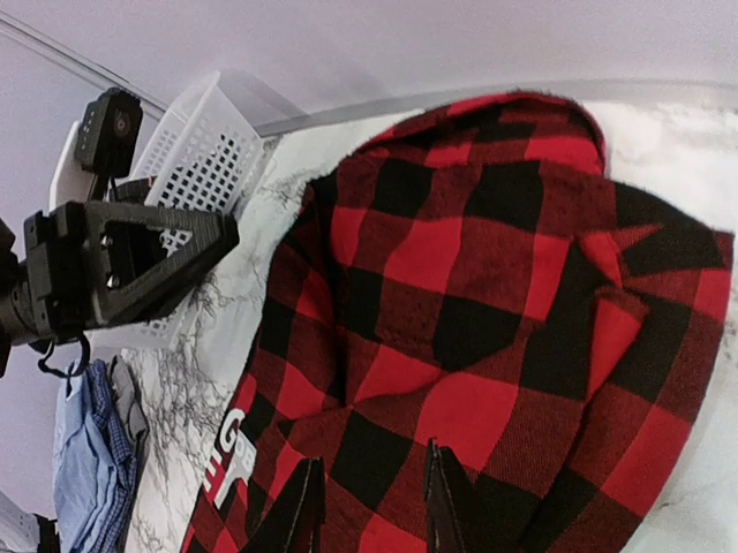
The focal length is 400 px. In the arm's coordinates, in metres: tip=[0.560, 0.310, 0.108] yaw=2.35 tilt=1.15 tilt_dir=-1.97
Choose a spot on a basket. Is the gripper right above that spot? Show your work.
Basket: at (203, 150)
Spot straight below the gripper: (474, 473)
Gap right in the image ≈ -0.222 m
Gap up in the image ≈ 0.309 m
Image right, in the arm's axes = (cos(yaw), sin(yaw)) = (cos(2.35), sin(2.35)) = (-0.703, 0.711)
Image up, in the arm's axes = (-sin(yaw), cos(yaw)) = (-0.711, -0.703)
Move = gap right × image right + gap up × image up = -0.222 × (-0.703, 0.711) + 0.309 × (-0.711, -0.703) = (-0.064, -0.375) m
New position = tip + move = (0.560, 0.310) + (-0.064, -0.375) = (0.496, -0.065) m
Length of the move = √((-0.064)² + (-0.375)²) = 0.380 m
Lined up (within 0.02 m)? 0.380 ≥ 0.02, so no
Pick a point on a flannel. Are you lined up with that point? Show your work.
Flannel: at (488, 298)
Spot straight below the gripper: (474, 473)
Gap right in the image ≈ 0.012 m
Gap up in the image ≈ 0.078 m
Image right, in the arm's axes = (cos(yaw), sin(yaw)) = (cos(2.35), sin(2.35)) = (-0.703, 0.711)
Image up, in the arm's axes = (-sin(yaw), cos(yaw)) = (-0.711, -0.703)
Move = gap right × image right + gap up × image up = 0.012 × (-0.703, 0.711) + 0.078 × (-0.711, -0.703) = (-0.064, -0.046) m
New position = tip + move = (0.560, 0.310) + (-0.064, -0.046) = (0.496, 0.264) m
Length of the move = √((-0.064)² + (-0.046)²) = 0.079 m
Lined up (within 0.02 m)? 0.079 ≥ 0.02, so no
